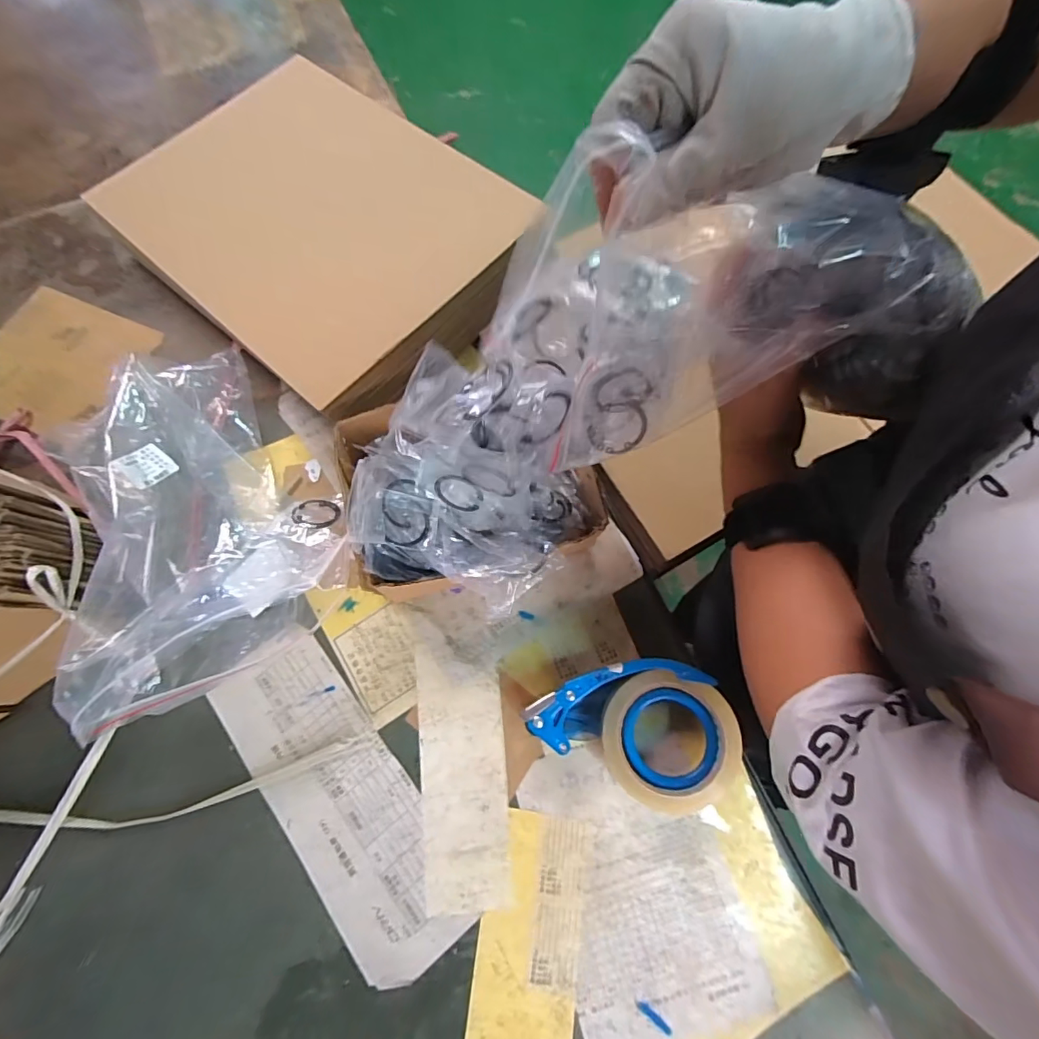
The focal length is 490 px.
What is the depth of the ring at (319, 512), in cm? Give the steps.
Opposite edges: (291, 514), (341, 514)
Real size ≈ 4.8 cm
Apparent size = 341 - 291 = 50 px
Distance from the camera = focal length × real size / apparent size = 490 × 4.8 / 50 = 47.0 cm
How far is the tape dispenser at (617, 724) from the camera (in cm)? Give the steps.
Opposite edges: (528, 731), (739, 731)
Real size ≈ 17.7 cm
Apparent size = 739 - 528 = 211 px
Distance from the camera = focal length × real size / apparent size = 490 × 17.7 / 211 = 41.1 cm
